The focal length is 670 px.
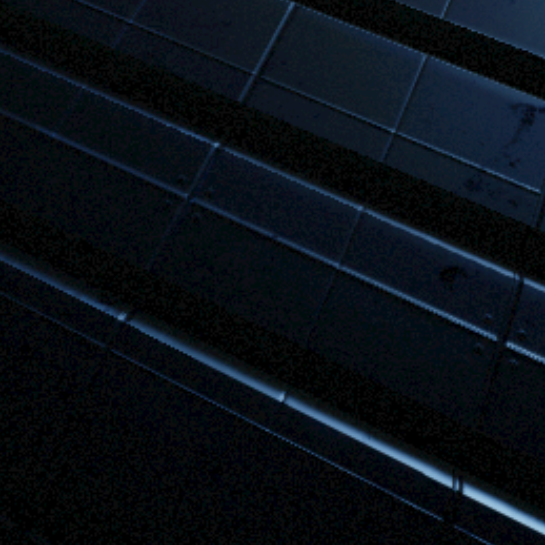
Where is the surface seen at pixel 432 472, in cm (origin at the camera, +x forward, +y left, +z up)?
(292, -63, -76)

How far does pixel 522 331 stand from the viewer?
3.07 m

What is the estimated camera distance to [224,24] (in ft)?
11.1

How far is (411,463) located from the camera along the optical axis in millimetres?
2915

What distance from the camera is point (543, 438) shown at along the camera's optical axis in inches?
117

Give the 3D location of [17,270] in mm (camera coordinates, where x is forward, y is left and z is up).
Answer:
(2984, 1129, 23)

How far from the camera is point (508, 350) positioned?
9.99ft

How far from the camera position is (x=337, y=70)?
11.0 ft

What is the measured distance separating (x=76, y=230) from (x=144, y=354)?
2.10ft

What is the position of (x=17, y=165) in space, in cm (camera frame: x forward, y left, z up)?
(311, 121, 51)

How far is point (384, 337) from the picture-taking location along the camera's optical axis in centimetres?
302

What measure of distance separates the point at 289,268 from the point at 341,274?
0.24m

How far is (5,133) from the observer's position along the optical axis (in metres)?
3.14

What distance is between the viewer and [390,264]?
10.2 feet

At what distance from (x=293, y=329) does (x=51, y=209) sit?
4.02 feet

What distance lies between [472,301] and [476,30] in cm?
147

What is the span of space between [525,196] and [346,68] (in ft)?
3.50
